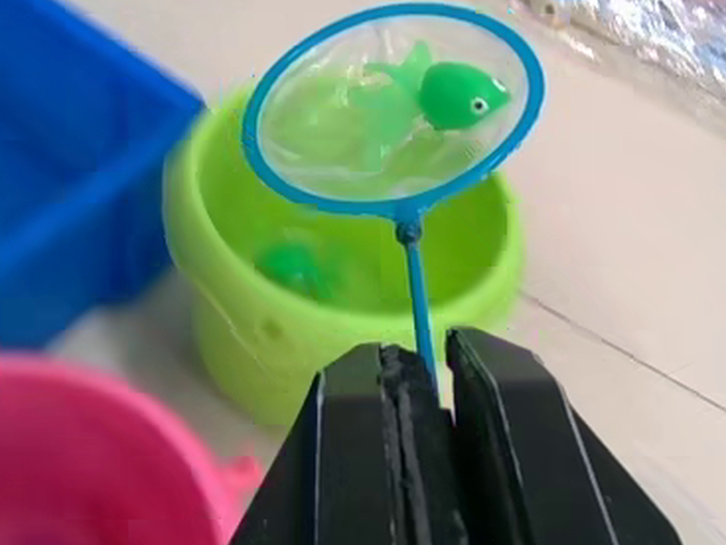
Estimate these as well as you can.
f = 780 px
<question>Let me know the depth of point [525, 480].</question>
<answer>The depth is 6.3 cm.</answer>
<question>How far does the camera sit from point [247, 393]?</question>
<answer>That's 24.9 cm.</answer>
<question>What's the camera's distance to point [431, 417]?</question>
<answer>The depth is 7.5 cm.</answer>
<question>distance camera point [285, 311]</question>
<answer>20.3 cm from the camera.</answer>
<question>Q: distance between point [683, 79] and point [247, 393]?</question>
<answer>Somewhere around 35.5 cm.</answer>
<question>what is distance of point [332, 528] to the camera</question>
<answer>I'd estimate 5.9 cm.</answer>
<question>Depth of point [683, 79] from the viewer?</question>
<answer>Approximately 46.7 cm.</answer>
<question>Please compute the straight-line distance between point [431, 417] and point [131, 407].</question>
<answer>About 11.7 cm.</answer>
